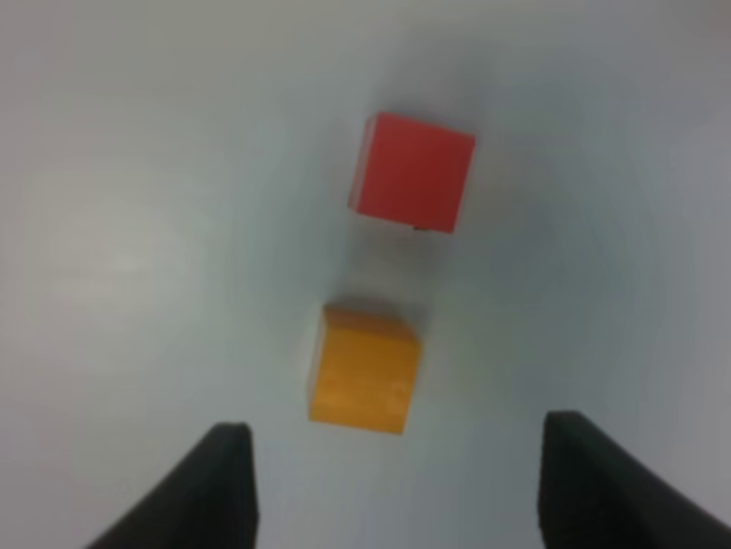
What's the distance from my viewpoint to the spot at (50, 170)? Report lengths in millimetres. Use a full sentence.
Along the camera's viewing axis, the spot at (50, 170) is 299 millimeters out.
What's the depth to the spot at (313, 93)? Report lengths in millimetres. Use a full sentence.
The scene depth at the spot at (313, 93) is 309 millimeters.
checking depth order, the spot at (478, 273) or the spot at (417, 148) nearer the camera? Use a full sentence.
In this photo, of the spot at (478, 273) and the spot at (417, 148), the one closer to the camera is the spot at (417, 148).
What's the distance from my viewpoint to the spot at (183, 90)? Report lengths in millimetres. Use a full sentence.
The camera sees the spot at (183, 90) at a depth of 302 millimeters.
